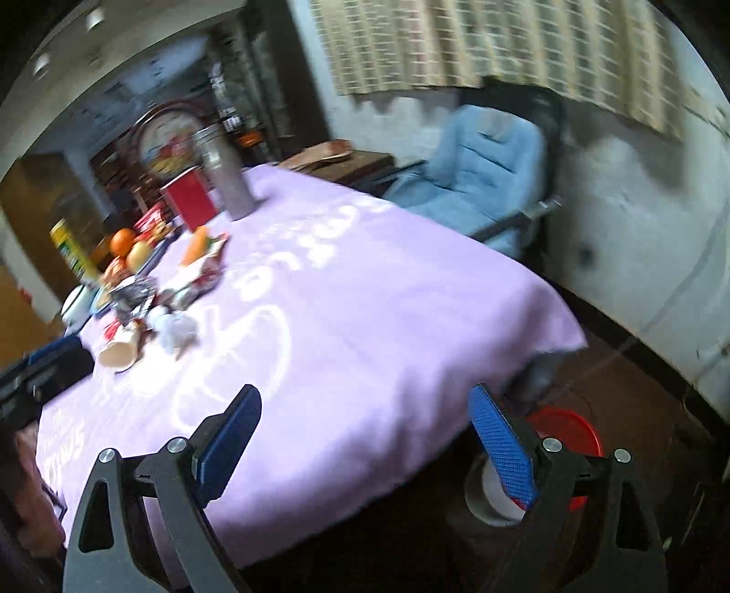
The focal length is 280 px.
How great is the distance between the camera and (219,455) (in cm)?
7.1

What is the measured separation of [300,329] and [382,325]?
0.079 meters

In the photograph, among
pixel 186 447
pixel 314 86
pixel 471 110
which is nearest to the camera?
pixel 186 447

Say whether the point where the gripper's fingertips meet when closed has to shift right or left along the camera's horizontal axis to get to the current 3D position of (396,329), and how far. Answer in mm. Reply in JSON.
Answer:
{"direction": "right", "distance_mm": 23}

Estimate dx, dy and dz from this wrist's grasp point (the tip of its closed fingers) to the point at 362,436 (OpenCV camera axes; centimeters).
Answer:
(-0.3, 4.4, 4.1)

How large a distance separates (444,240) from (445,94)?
956 millimetres

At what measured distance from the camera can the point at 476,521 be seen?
0.623m

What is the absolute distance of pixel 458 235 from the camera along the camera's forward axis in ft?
0.916

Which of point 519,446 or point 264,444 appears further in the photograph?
point 264,444

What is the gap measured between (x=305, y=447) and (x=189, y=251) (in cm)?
39.8

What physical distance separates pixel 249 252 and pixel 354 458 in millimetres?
339

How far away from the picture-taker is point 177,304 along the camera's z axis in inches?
12.67

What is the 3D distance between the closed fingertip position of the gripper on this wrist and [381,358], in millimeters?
77

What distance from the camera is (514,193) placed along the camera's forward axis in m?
0.565

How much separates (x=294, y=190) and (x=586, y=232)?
0.921m

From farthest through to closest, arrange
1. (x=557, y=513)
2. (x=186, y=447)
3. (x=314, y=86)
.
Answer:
(x=314, y=86), (x=186, y=447), (x=557, y=513)

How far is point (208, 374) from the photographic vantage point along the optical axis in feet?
0.817

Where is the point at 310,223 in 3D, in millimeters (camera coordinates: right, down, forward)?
(-81, -129, 391)

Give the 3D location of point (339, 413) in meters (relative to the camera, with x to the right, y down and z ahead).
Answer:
(-0.018, 0.071, 0.185)

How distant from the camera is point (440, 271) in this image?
0.251m

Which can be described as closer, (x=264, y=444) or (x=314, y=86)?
(x=264, y=444)

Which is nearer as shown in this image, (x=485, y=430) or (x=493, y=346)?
(x=485, y=430)

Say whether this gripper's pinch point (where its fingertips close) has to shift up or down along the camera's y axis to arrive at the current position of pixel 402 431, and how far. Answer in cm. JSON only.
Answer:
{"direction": "down", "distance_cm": 4.2}

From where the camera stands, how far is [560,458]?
6.1 cm

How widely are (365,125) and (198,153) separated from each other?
1.083 meters

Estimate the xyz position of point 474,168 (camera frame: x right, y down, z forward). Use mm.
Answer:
(334, -442, 742)

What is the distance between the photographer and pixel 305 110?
146.5 centimetres
